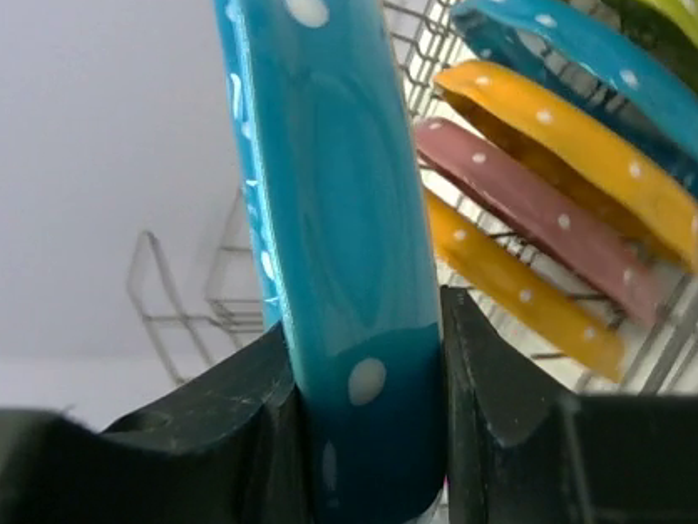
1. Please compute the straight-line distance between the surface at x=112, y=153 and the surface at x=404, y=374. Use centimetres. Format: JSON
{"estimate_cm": 53.3}
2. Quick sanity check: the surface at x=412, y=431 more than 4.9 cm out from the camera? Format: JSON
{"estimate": true}
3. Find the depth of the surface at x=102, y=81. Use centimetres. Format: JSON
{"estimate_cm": 54.6}
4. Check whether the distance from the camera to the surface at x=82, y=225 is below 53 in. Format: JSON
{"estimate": true}
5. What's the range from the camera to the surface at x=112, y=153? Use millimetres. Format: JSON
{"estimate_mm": 579}
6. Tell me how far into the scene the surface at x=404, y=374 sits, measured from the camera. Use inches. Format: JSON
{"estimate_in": 4.0}
